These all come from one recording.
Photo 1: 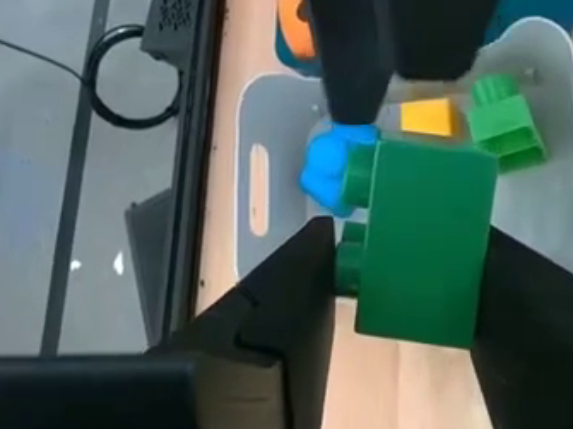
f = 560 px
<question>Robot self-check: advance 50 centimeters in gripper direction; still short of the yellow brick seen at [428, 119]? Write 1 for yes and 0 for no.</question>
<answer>0</answer>
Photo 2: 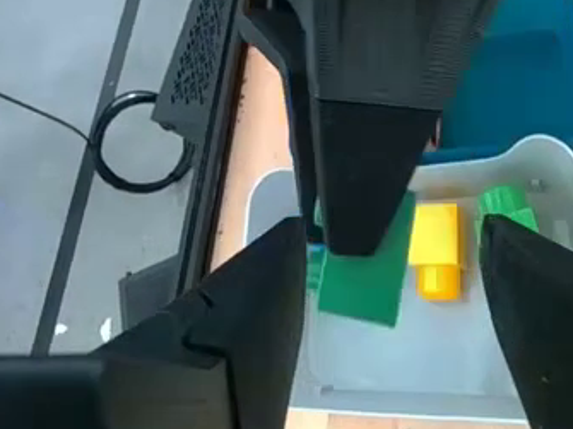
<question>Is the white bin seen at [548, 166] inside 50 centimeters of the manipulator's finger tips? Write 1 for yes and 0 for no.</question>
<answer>1</answer>
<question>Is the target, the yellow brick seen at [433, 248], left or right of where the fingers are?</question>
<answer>Pretty sure it's right.</answer>
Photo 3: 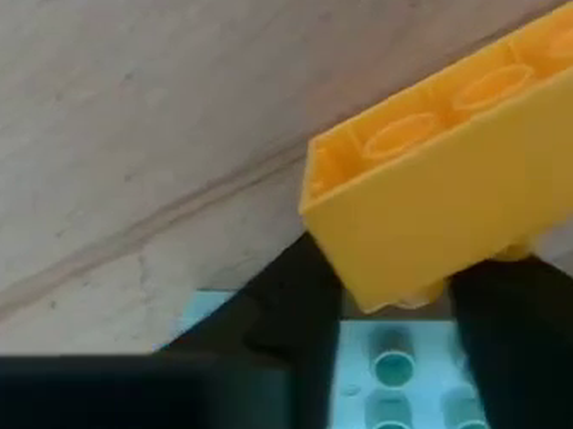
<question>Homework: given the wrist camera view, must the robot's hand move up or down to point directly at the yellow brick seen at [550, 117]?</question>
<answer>Shift up, then it points at the yellow brick seen at [550, 117].</answer>
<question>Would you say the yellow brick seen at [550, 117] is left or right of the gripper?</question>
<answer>Right for the yellow brick seen at [550, 117].</answer>
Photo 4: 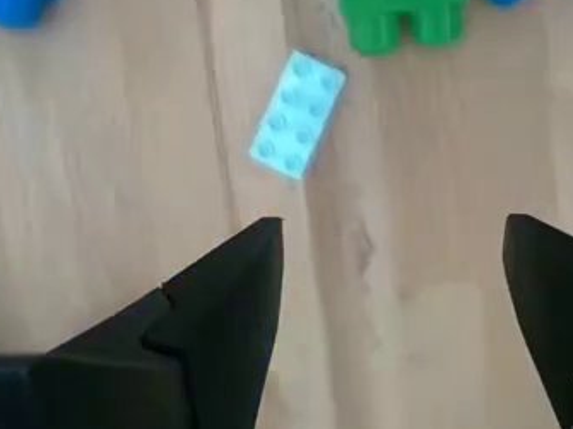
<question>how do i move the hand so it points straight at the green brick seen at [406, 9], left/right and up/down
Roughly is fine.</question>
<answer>Go 2 centimeters to the right and 2 centimeters up.</answer>
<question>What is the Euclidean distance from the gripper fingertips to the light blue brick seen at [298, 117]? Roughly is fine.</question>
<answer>The light blue brick seen at [298, 117] is 20 centimeters away.</answer>
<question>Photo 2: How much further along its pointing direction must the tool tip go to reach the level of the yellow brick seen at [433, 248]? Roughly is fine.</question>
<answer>Estimated 20 centimeters.</answer>
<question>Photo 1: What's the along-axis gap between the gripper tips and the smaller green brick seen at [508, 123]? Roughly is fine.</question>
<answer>17 centimeters.</answer>
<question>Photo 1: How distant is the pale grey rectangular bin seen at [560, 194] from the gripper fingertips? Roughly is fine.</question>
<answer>About 25 centimeters from the pale grey rectangular bin seen at [560, 194].</answer>
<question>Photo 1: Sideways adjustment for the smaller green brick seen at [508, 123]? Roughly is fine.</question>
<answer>8 centimeters to the right or so.</answer>
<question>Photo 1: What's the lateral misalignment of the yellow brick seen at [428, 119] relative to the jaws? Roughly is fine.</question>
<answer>Estimate: 4 centimeters to the right.</answer>
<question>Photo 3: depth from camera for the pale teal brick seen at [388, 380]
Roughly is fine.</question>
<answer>Maybe 11 centimeters.</answer>
